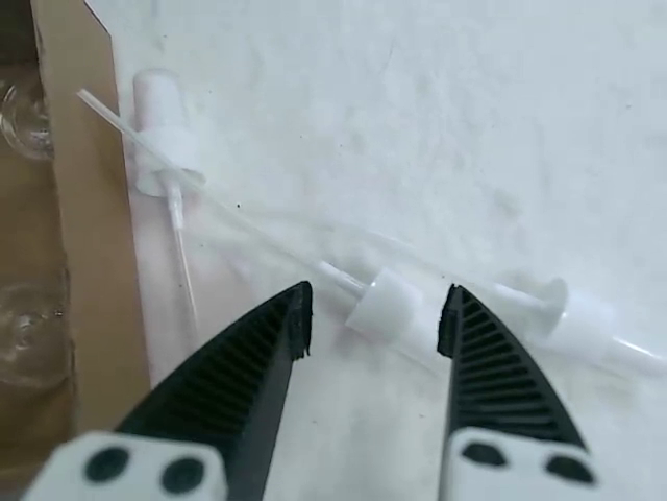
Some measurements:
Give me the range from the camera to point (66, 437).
The depth is 160 mm.
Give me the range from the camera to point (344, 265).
The depth is 174 mm.
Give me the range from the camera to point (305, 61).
The depth is 193 mm.
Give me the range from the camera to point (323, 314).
The depth is 171 mm.
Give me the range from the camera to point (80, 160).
The depth is 143 mm.
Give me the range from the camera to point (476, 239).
The depth is 174 mm.
